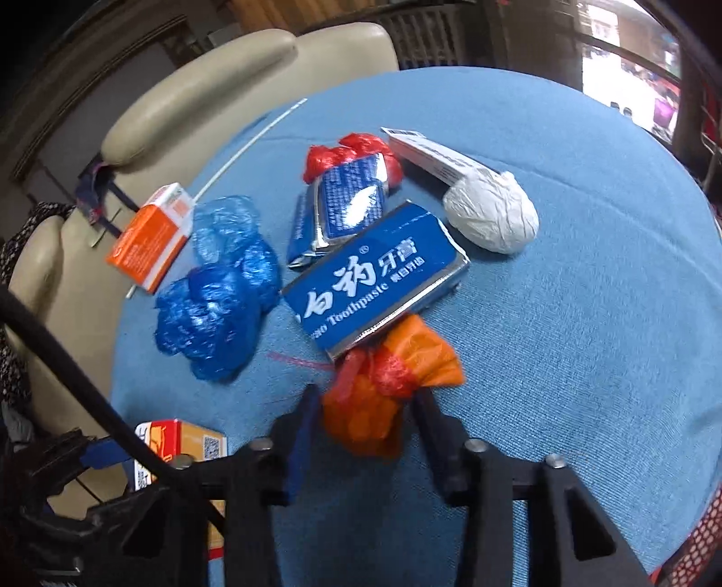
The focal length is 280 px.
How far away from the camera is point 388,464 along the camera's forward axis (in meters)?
0.119

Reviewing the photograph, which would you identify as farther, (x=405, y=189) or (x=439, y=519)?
(x=405, y=189)

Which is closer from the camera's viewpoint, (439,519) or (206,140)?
(439,519)

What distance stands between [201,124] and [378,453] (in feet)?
2.176

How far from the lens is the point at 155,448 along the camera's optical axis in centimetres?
10.5

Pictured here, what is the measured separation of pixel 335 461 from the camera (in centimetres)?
12.7

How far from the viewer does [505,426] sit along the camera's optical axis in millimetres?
111

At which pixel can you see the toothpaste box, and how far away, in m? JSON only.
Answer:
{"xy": [375, 282], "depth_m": 0.124}

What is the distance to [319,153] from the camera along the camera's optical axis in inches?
7.46

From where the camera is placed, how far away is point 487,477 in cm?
6.0

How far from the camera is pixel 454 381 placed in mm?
115

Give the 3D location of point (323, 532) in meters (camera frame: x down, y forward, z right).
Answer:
(0.109, 0.109, -0.021)

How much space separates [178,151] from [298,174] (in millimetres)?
392

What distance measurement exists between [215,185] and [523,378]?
46.9 centimetres

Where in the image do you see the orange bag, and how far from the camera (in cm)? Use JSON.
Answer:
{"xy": [384, 393], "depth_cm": 10.9}

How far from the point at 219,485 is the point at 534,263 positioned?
7.34 inches

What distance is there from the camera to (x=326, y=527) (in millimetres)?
110

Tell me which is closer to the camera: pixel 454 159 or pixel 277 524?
pixel 277 524

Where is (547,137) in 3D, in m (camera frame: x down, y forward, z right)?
(-0.194, 0.201, 0.196)
